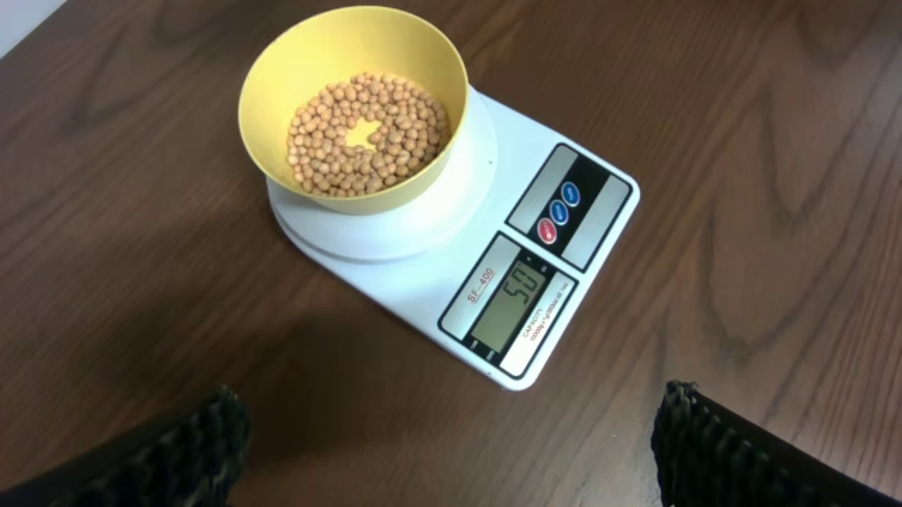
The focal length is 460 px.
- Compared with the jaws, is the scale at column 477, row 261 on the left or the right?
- right
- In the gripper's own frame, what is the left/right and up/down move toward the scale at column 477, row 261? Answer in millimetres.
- right by 13 millimetres, down by 48 millimetres
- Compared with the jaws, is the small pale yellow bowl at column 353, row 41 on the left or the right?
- left
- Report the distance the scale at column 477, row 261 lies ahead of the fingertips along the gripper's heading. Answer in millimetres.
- around 165 millimetres
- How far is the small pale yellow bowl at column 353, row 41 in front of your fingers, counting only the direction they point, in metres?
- around 0.221 metres
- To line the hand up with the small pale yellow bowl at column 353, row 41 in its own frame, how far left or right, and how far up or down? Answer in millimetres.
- left by 59 millimetres, up by 67 millimetres
